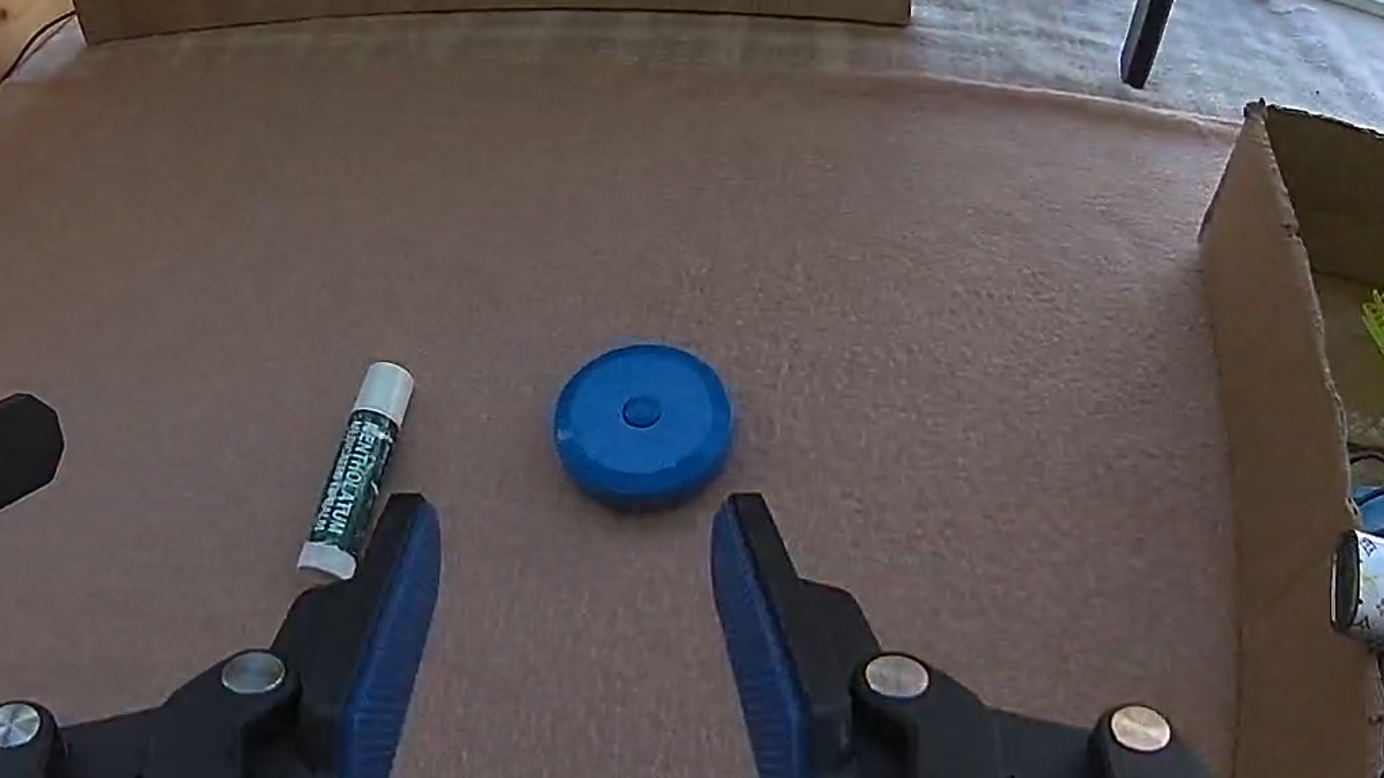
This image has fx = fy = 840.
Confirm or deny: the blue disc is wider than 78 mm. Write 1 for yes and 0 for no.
0
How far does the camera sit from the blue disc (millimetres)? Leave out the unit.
226
